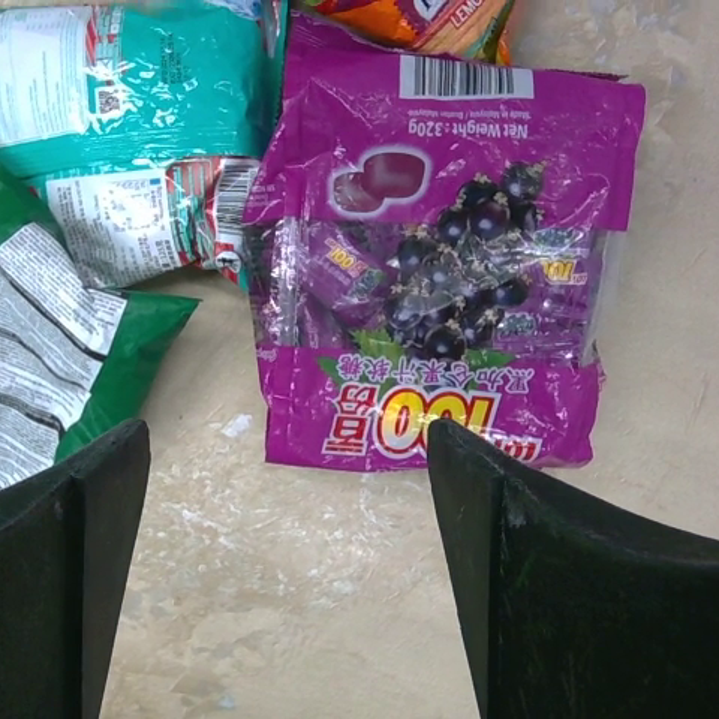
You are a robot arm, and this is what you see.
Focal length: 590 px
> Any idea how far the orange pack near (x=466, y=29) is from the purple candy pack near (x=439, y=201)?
Looks like 8.0 cm.
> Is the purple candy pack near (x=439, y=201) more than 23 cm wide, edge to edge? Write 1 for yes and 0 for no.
0
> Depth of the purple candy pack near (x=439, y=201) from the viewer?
21.8 cm, roughly.
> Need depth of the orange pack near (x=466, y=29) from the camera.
I'd say 23.7 cm.
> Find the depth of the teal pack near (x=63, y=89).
I'd say 24.5 cm.
